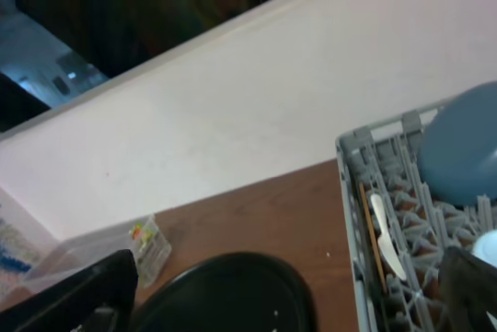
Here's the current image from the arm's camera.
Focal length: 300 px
How much more must the gripper move forward for its fingers to be level with the white spoon?
[a] 41.2 cm
[b] 17.9 cm
[c] 62.5 cm
[d] 27.1 cm
Answer:
d
Whether the dark blue bowl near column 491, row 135 is to the gripper's right.
[a] Yes
[b] No
Answer:
a
Please report the left/right offset of the white spoon from the gripper.
[a] left by 13.9 cm
[b] right by 13.9 cm
Answer:
b
